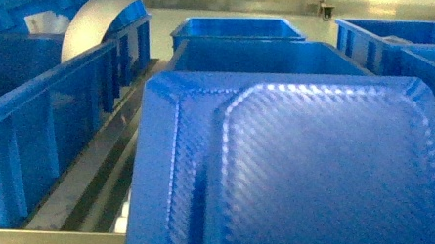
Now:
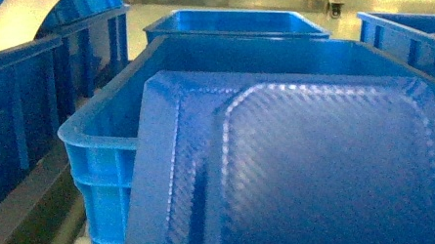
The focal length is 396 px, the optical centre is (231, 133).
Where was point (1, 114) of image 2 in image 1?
[86, 92]
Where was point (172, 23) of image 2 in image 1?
[187, 29]
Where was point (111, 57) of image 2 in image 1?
[139, 56]
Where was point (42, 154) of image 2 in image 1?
[103, 123]
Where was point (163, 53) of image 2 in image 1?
[187, 54]
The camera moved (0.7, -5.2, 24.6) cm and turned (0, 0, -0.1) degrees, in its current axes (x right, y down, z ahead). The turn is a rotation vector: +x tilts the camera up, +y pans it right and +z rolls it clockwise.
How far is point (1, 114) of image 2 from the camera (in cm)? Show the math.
Match in image 1: (86, 92)
Lens distortion: small
Corrected for the turn = (86, 92) rotated by (0, 0, 0.1) degrees = (86, 92)
Parallax in x = 86 - 1 = 85 px
Pixels from centre = 86 - 231 = -145 px
Depth = (focal length × move right - pixels from centre × move ahead) / parallax = (396 × 0.7 - (-145) × 24.6) / 85 = (277.2 - (-3567)) / 85 = 3844.2 / 85 = 45.2 cm
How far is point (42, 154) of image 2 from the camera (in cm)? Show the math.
Match in image 1: (103, 123)
Lens distortion: small
Corrected for the turn = (103, 123) rotated by (0, 0, 0.1) degrees = (103, 123)
Parallax in x = 103 - 42 = 61 px
Pixels from centre = 103 - 231 = -128 px
Depth = (focal length × move right - pixels from centre × move ahead) / parallax = (396 × 0.7 - (-128) × 24.6) / 61 = (277.2 - (-3148.8)) / 61 = 3426 / 61 = 56.2 cm
